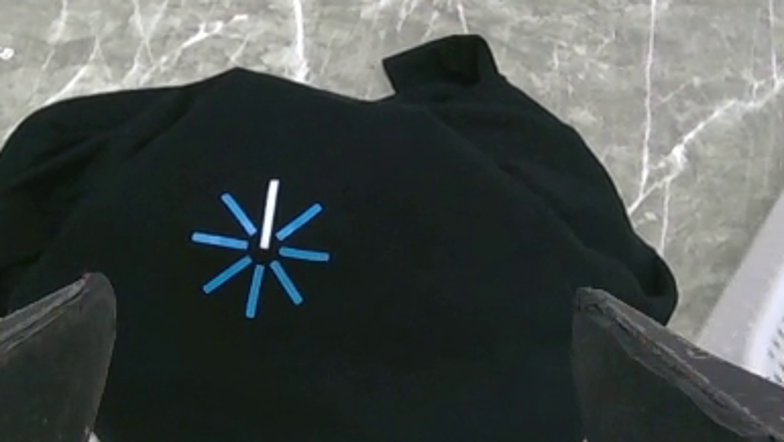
Q1. If the logo were nudged toward the picture's centre line, which way would it travel, left or right?
A1. right

Q2. Say the logo is blown rightward. Does it drift toward the middle or the edge of the image?
A2. the middle

